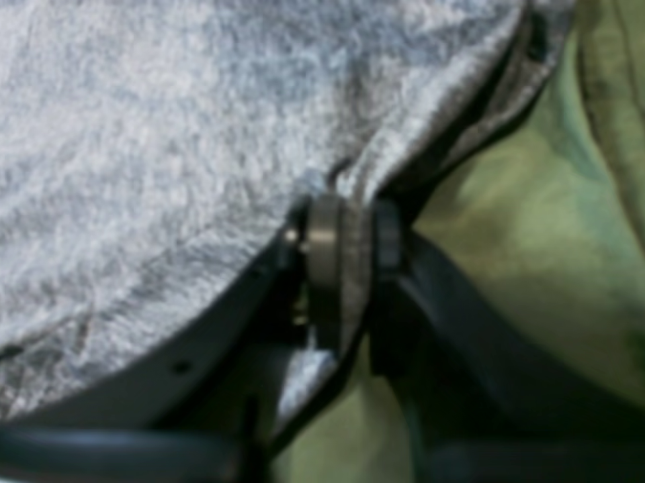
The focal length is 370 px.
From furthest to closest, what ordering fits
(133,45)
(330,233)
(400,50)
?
(133,45) → (400,50) → (330,233)

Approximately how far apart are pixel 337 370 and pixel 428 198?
0.188 ft

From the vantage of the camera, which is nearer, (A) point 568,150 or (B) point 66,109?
(A) point 568,150

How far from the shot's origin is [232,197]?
0.130 meters

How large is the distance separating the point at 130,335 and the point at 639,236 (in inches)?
6.46

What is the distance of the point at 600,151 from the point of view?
3.97 inches

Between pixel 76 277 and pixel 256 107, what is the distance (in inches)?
3.71

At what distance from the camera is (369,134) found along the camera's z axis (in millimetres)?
121

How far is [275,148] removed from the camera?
131 mm

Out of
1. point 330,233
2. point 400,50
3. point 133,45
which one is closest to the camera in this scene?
point 330,233

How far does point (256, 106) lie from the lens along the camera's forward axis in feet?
0.452

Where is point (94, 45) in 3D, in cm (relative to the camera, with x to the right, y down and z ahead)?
(-10.2, -8.9, 17.3)

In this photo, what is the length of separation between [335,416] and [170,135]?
11.9 centimetres

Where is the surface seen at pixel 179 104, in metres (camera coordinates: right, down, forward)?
(-0.056, -0.054, 0.150)

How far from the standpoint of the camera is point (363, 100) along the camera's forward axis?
0.126 m

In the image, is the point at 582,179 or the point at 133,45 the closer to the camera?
the point at 582,179

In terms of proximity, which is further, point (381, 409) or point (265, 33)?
point (265, 33)

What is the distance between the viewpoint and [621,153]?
0.327ft

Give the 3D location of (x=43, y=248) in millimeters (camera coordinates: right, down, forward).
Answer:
(-112, 3, 157)

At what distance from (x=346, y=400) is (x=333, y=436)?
1.1cm

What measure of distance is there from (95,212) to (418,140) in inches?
5.04

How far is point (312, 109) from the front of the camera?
129mm

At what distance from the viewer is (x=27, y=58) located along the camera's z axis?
0.187m
